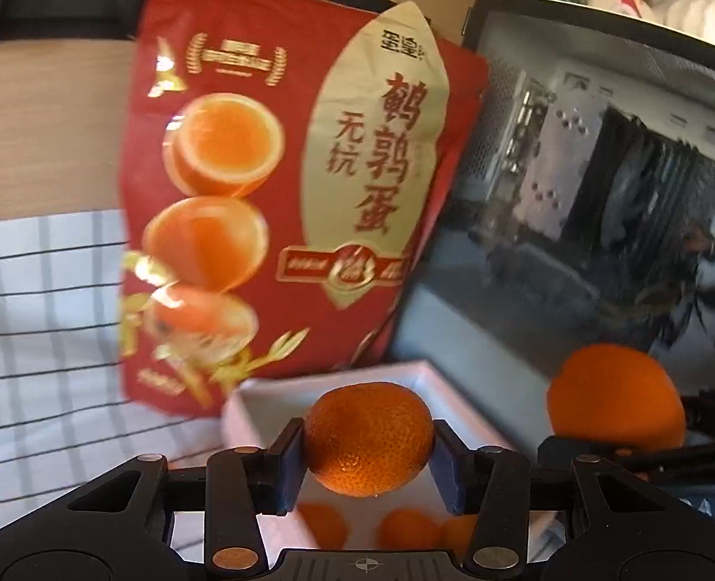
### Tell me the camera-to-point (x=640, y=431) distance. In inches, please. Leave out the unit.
6.4

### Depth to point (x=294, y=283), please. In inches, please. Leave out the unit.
13.0

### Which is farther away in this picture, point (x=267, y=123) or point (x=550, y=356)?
point (x=550, y=356)

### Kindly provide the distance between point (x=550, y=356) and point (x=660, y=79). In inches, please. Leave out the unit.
12.3

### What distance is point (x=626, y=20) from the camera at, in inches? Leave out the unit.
10.2

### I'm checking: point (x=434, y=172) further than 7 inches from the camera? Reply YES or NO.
YES

